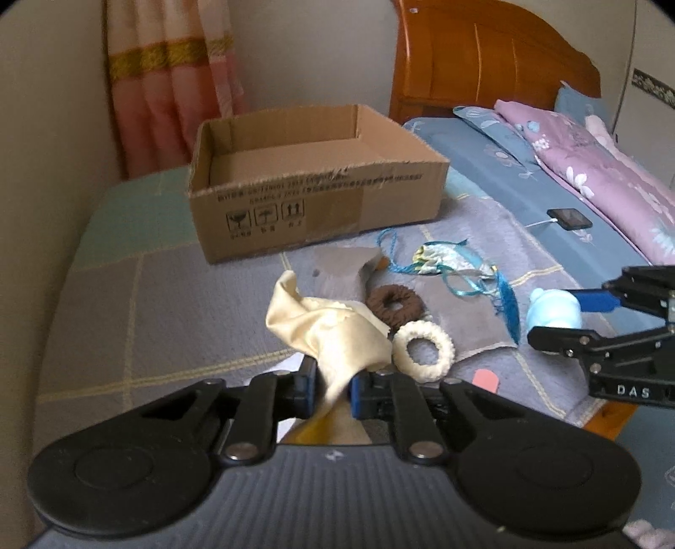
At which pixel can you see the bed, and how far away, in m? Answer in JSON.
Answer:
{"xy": [169, 295], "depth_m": 0.256}

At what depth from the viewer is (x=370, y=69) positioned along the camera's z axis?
1.036 m

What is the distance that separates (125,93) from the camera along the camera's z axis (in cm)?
48.2

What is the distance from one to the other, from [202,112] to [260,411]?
2.463 ft

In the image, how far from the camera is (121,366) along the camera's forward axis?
7.95 inches

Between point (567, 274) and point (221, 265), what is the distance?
0.387 metres

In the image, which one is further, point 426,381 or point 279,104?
point 279,104

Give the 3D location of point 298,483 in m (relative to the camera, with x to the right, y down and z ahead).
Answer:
(-0.007, 0.037, 0.050)

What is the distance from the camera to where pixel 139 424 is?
61mm

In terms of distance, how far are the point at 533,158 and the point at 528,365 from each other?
93.0cm

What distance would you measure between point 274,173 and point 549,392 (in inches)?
15.41

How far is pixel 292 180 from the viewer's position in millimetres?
251

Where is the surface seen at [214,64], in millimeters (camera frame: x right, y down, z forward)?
(-276, -509, 558)

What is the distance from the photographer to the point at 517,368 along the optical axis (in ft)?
0.713

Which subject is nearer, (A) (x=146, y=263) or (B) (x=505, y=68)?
(A) (x=146, y=263)

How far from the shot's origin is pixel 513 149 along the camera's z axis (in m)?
0.859

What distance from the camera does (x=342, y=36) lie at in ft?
2.983

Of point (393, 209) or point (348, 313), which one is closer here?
point (348, 313)
